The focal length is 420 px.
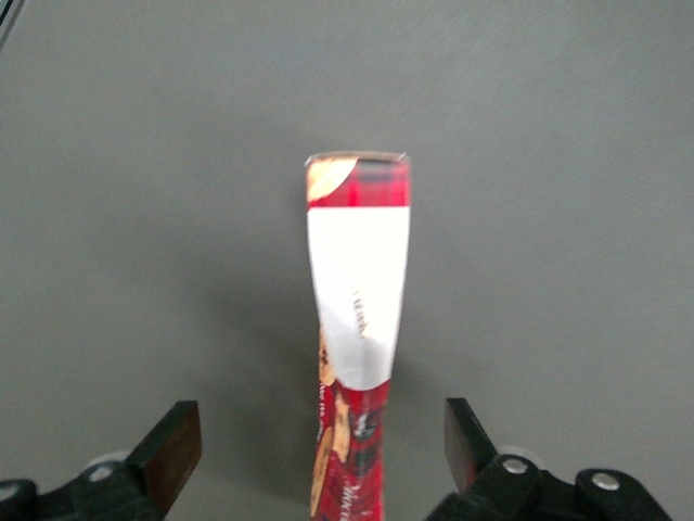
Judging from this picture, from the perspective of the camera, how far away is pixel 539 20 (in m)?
0.224

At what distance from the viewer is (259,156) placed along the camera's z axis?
0.808ft

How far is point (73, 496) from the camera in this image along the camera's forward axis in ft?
0.315

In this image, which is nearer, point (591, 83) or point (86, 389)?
point (591, 83)

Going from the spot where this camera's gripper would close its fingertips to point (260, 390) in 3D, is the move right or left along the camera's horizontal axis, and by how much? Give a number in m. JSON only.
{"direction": "left", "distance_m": 0.046}

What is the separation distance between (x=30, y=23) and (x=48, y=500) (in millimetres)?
263

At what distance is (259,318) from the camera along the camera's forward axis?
0.266m

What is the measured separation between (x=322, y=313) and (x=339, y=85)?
13.4 cm

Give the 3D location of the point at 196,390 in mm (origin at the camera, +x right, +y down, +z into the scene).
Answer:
(-102, 83, 280)

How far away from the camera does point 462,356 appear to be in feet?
0.866

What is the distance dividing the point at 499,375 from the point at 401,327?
6.9 cm

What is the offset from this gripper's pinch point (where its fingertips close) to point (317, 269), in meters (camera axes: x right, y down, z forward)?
(-0.002, -0.051, 0.015)

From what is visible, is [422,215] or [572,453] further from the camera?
[572,453]

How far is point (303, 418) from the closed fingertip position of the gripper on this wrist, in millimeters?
125

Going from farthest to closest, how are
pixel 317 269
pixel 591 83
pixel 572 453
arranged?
1. pixel 572 453
2. pixel 591 83
3. pixel 317 269

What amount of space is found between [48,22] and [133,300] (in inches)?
6.57

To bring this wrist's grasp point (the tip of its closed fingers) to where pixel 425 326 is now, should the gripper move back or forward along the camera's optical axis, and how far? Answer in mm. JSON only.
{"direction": "forward", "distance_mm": 98}

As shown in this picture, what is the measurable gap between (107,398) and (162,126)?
0.610 ft

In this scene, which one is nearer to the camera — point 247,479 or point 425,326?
point 425,326

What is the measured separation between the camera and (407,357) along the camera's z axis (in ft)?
0.873

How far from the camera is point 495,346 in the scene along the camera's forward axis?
10.29 inches

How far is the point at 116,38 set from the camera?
23.9 cm

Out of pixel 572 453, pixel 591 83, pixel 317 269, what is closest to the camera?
pixel 317 269

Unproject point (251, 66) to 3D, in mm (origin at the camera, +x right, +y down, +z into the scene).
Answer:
(-56, -113, 237)

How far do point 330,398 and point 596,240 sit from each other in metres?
0.178

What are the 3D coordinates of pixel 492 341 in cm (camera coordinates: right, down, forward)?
(8.9, 4.7, 26.1)

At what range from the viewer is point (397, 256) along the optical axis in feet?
0.576
